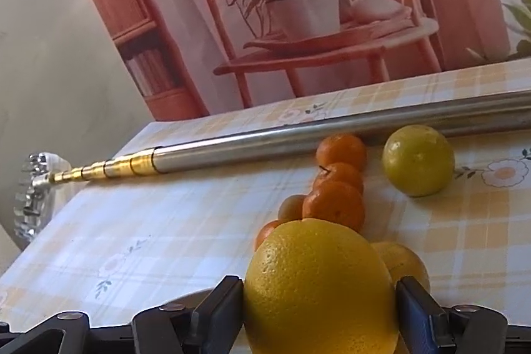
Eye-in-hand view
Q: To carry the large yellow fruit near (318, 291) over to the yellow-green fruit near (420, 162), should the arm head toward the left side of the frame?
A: no
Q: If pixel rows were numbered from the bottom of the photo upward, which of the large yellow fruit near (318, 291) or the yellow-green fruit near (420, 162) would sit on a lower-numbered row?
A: the large yellow fruit
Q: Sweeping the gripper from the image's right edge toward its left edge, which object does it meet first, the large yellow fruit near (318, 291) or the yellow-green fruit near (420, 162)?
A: the yellow-green fruit
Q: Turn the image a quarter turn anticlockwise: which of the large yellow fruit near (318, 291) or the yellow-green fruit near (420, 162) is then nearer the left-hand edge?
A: the yellow-green fruit
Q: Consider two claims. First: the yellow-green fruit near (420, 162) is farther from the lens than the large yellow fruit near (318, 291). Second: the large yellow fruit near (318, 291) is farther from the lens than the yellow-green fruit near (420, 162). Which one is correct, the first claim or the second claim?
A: the first claim
